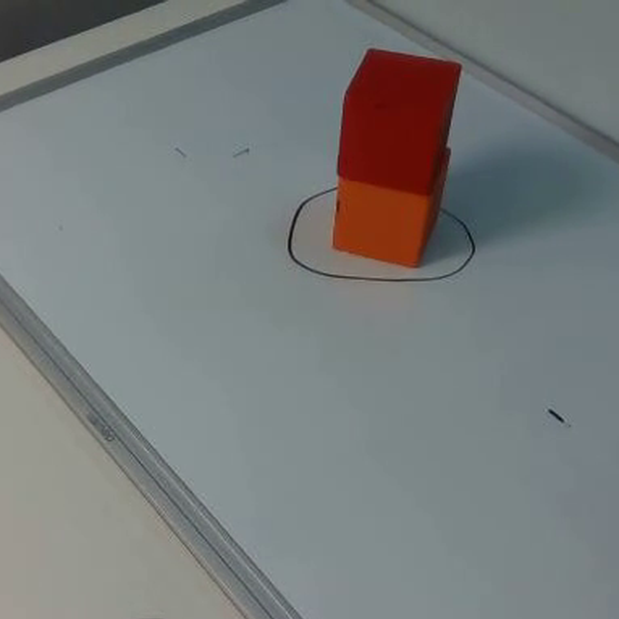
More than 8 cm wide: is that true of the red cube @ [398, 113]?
no
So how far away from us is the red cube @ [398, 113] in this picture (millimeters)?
499
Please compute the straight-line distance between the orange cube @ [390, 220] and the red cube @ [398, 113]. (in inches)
2.5
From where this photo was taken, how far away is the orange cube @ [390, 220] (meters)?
0.545
